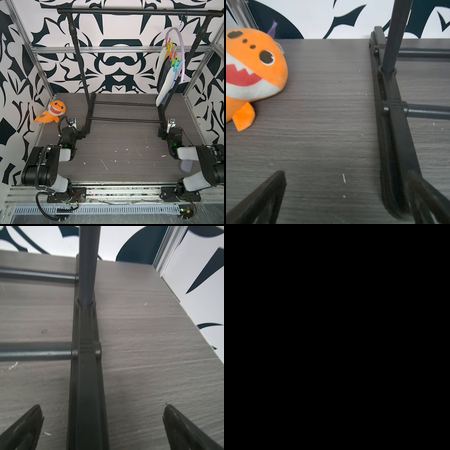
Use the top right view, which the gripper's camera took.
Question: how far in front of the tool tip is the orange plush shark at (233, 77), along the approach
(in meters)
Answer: Around 0.118 meters

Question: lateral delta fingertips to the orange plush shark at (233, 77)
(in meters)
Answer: 0.159 meters to the left

